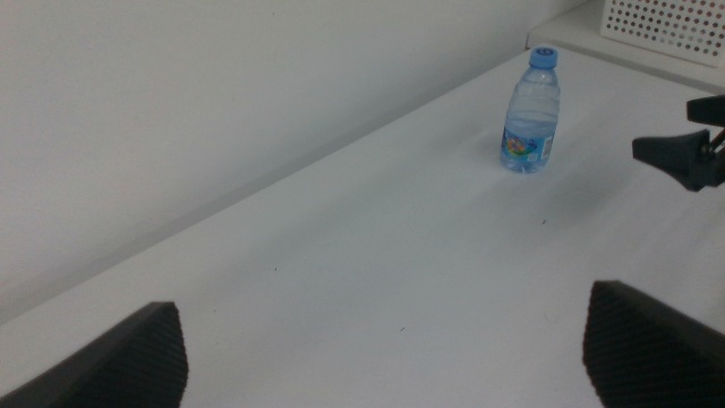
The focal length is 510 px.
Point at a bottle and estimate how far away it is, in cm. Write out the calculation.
Location: (531, 111)
Opposite edges: (521, 172), (546, 48)
Size in the image = √((546 − 521)² + (172 − 48)²) = 126 px
Actual size ≈ 15.7 cm
Depth = focal length × actual size / size in the image = 510 × 15.7 / 126 = 63.5 cm
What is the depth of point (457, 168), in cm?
68.7
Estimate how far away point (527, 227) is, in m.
0.60
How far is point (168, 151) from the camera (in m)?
0.64
